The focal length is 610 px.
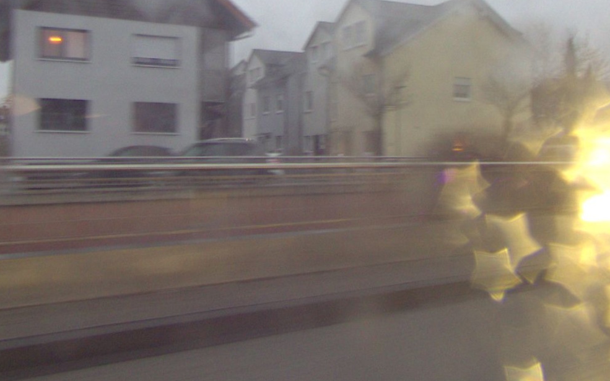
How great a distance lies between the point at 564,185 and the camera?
9.11 meters

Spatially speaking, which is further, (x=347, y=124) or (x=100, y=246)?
(x=347, y=124)

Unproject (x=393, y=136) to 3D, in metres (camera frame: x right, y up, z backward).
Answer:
(4.40, 2.61, -30.77)

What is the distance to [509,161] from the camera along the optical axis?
8.24m

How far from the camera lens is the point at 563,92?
130 feet

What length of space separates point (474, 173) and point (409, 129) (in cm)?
2261

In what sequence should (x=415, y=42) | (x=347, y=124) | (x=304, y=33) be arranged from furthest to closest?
(x=304, y=33) → (x=347, y=124) → (x=415, y=42)

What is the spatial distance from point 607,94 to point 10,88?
23995mm

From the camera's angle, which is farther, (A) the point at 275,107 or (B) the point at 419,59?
(A) the point at 275,107

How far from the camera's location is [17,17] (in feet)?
73.7

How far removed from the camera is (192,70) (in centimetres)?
2563

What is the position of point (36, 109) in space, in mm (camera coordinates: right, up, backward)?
(-10531, 3064, -23199)

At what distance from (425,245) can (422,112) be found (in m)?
25.6

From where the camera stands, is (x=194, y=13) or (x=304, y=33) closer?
(x=194, y=13)

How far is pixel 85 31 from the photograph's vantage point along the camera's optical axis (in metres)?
23.7

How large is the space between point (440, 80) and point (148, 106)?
50.6ft

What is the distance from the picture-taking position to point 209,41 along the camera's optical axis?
2583 centimetres

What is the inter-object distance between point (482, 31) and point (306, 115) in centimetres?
1243

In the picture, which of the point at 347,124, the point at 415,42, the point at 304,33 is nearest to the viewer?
the point at 415,42

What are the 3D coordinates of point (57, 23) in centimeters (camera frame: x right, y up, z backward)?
(-980, 634, -2313)

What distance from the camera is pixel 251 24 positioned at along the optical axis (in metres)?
26.4

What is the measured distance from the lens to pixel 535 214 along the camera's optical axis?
8142mm

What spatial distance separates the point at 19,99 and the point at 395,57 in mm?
17715
